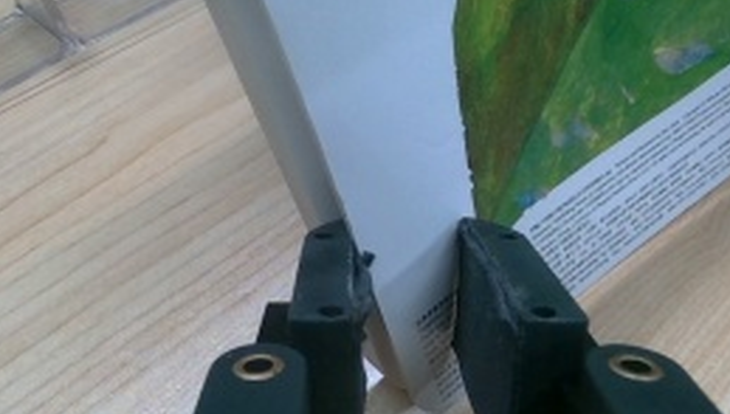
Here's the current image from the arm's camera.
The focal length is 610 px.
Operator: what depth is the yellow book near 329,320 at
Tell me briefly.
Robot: I don't see any yellow book in this image.
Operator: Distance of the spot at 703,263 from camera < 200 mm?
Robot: yes
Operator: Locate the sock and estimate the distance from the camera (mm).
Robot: This photo doesn't show any sock.
